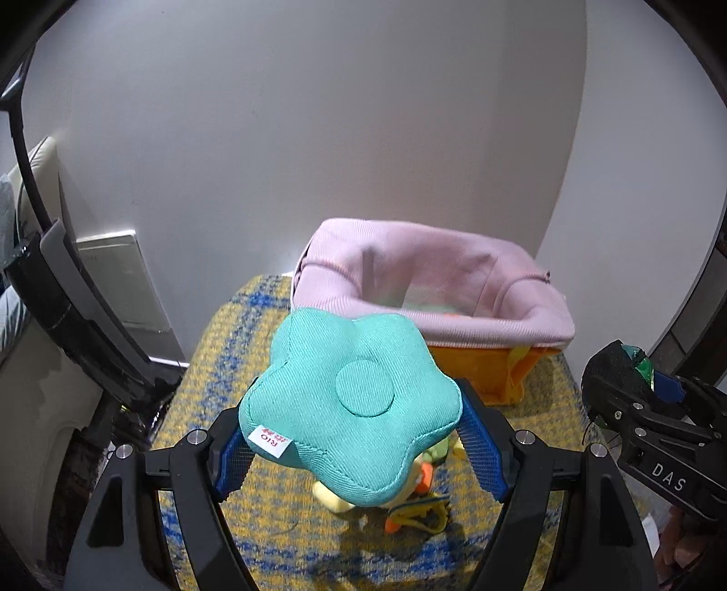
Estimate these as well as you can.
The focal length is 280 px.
> Locate a teal flower-shaped cushion with one point. If it isn't there, say "n/a".
(350,396)
> distance the point at (250,523) and the orange basket near (482,368)
Use inches. Round it. If it isn't there, say "n/a".
12
> Please give distance of the point at (491,519) from the point at (461,490). Use inches. Round it.
2
> I need to know which is nearer the camera, the point at (163,269) or the point at (177,124).
point at (177,124)
